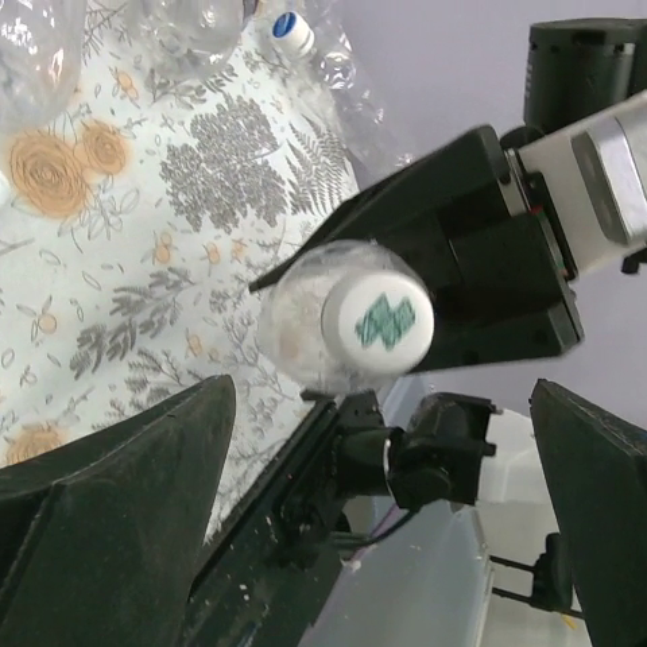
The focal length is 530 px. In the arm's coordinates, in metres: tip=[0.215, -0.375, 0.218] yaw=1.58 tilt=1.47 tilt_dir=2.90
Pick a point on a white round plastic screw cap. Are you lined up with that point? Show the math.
White round plastic screw cap: pixel (376, 316)
Where the gripper would land if it went straight down: (375, 393)
Offset right in the image ≈ -0.012 m
Offset up in the image ≈ 0.018 m
Image right, in the arm's axes = (cos(yaw), sin(yaw)) = (cos(1.58), sin(1.58)) = (-0.009, 1.000)
Image up, in the arm's axes = (-sin(yaw), cos(yaw)) = (-1.000, -0.009)
Move = offset right · image right + offset up · image up = -0.012 · (-0.009, 1.000) + 0.018 · (-1.000, -0.009) = (-0.018, -0.012) m
Goal = tip + move = (0.215, -0.375) + (-0.018, -0.012) = (0.197, -0.387) m
Distance to move = √((-0.018)² + (-0.012)²) = 0.022 m
Lined up (within 0.02 m)? 0.022 ≥ 0.02, so no
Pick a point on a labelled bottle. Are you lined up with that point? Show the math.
Labelled bottle: pixel (347, 322)
Where the gripper would land if it went straight down: (375, 393)
Offset right in the image ≈ -0.016 m
Offset up in the image ≈ 0.016 m
Image right, in the arm's axes = (cos(yaw), sin(yaw)) = (cos(1.58), sin(1.58)) = (-0.009, 1.000)
Image up, in the arm's axes = (-sin(yaw), cos(yaw)) = (-1.000, -0.009)
Move = offset right · image right + offset up · image up = -0.016 · (-0.009, 1.000) + 0.016 · (-1.000, -0.009) = (-0.016, -0.016) m
Goal = tip + move = (0.215, -0.375) + (-0.016, -0.016) = (0.199, -0.391) m
Distance to move = √((-0.016)² + (-0.016)²) = 0.023 m
Lined up (within 0.02 m)? 0.023 ≥ 0.02, so no
